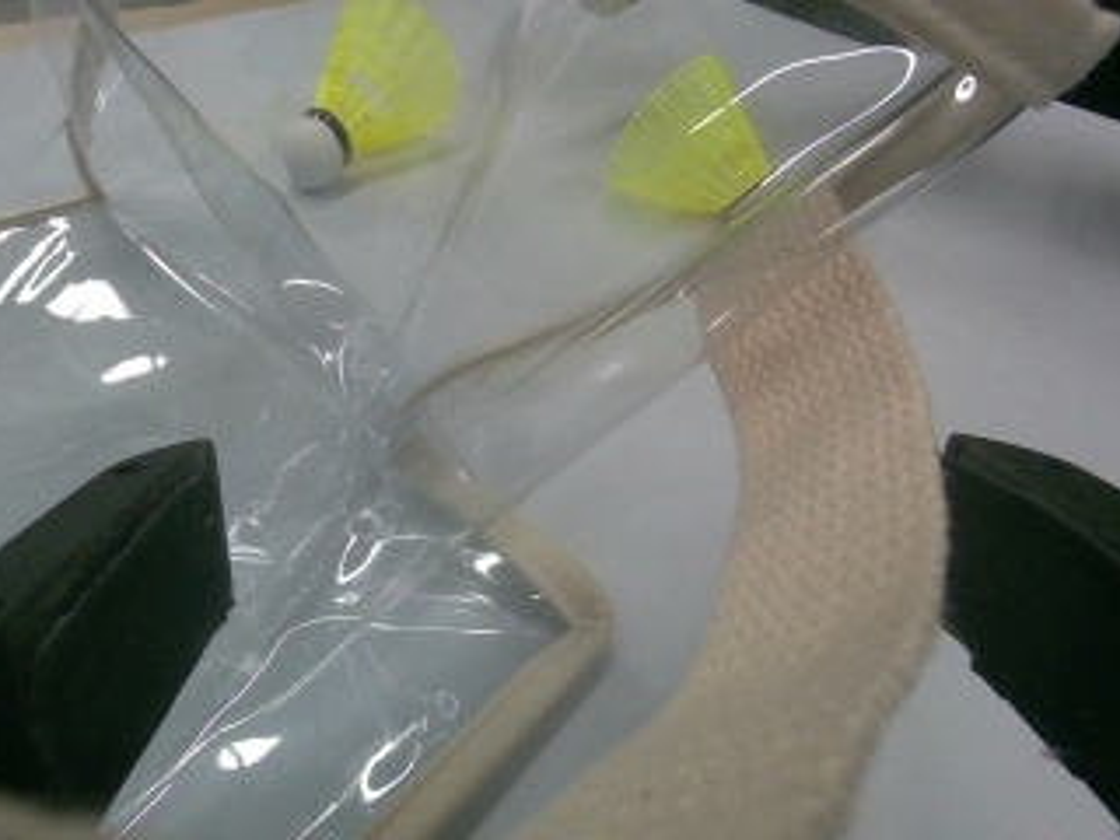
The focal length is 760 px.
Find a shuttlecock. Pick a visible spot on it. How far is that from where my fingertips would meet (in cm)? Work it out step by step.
Where the fingertips would meet: at (566, 463), depth ≈ 11.2 cm
Shuttlecock: at (386, 89), depth ≈ 29.8 cm
Forward = object depth - fingertip depth = 29.8 - 11.2 = 18.6 cm
Right of the fingertips ≈ -5.3 cm
Down from the fingertips ≈ -13.7 cm
Distance = √(forward² + right² + down²) = √(18.6² + (-5.3)² + (-13.7)²) = 23.7 cm
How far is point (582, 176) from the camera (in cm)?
33.7
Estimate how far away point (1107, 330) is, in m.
0.298
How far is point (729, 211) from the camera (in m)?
0.295
